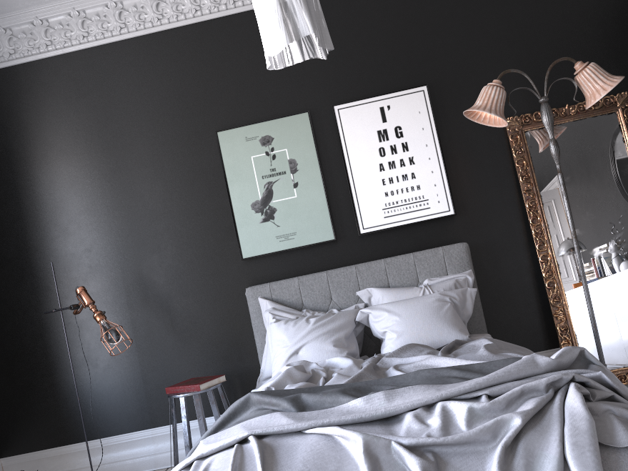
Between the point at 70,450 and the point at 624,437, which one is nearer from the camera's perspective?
the point at 624,437

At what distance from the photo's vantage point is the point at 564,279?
486 centimetres

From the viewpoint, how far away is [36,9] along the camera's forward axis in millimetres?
5244

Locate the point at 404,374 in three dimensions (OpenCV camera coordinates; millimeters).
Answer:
(451, 688, 3138)

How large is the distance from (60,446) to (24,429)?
33 centimetres

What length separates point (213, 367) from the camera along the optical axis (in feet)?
16.9

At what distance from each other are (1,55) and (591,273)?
5.08 meters

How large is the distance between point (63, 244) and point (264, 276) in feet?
5.60

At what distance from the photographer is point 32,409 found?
5.25m

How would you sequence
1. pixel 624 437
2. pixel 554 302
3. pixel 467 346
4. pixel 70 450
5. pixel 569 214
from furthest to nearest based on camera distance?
pixel 70 450 > pixel 554 302 > pixel 569 214 > pixel 467 346 > pixel 624 437

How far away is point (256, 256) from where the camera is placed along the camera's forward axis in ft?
16.8

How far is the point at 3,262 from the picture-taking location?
530 centimetres

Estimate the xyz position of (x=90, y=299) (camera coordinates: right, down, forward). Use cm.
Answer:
(-159, 45, 451)

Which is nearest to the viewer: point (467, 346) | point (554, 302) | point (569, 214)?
point (467, 346)

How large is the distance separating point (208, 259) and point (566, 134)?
9.93 feet

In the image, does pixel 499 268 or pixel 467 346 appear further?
pixel 499 268

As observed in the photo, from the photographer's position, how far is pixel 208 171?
17.1 ft

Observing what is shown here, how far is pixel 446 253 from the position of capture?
16.1ft

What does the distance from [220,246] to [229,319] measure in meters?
0.61

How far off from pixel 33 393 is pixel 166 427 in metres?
1.16

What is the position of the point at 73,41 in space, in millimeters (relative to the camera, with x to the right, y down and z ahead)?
(-1996, -1610, 5291)

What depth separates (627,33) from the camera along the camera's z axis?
16.5ft
